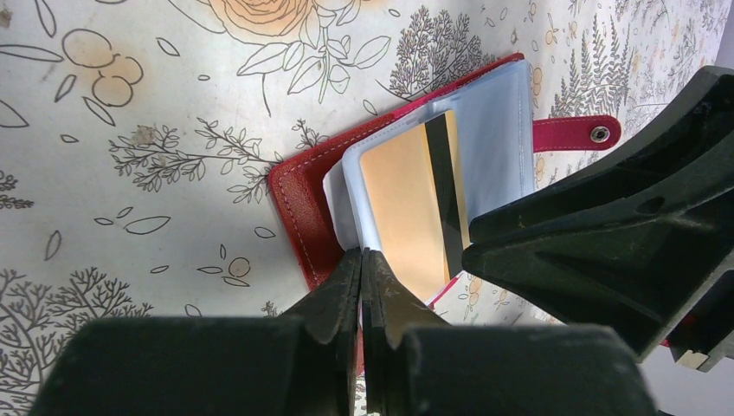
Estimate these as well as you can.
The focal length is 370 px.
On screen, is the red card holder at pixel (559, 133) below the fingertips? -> No
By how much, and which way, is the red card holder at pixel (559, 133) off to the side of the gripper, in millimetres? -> Right 113 mm
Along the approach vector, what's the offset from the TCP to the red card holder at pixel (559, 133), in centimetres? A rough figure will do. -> 9 cm
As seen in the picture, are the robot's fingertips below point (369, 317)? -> No
